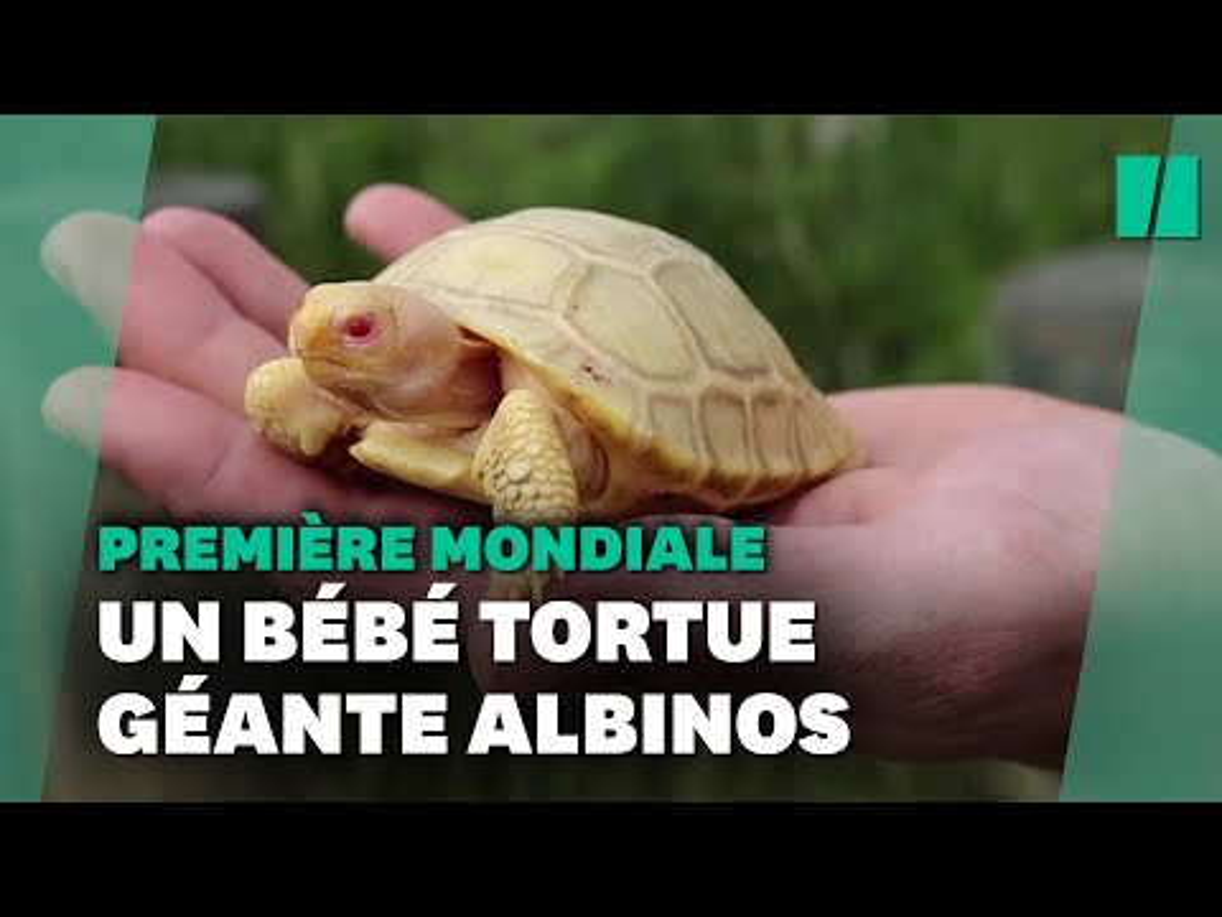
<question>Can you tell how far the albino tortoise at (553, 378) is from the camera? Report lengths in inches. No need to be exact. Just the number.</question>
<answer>11</answer>
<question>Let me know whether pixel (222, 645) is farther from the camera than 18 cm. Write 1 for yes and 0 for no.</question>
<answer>1</answer>
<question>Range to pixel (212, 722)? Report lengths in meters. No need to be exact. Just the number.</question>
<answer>0.28</answer>
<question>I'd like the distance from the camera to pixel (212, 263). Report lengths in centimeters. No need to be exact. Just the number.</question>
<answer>34</answer>
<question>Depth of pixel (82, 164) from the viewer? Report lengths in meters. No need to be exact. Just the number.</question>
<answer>0.35</answer>
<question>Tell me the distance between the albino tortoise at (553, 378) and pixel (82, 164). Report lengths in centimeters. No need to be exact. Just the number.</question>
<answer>10</answer>
